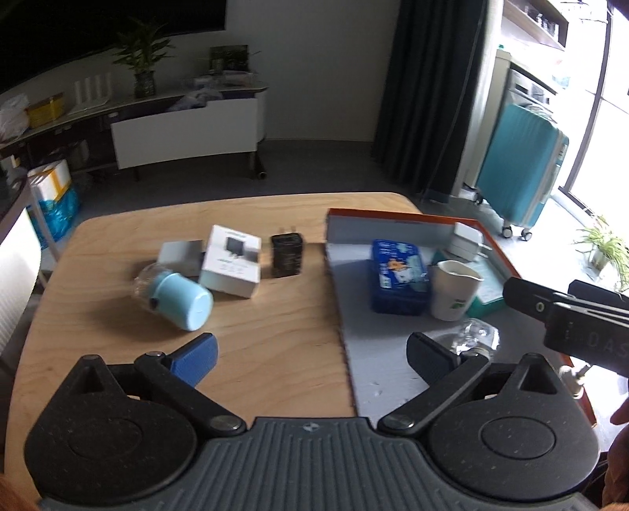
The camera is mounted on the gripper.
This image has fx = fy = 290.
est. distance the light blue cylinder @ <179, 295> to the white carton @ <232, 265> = 7 centimetres
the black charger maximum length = 5 centimetres
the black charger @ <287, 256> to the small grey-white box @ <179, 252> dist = 12 centimetres
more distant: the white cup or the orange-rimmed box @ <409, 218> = the orange-rimmed box
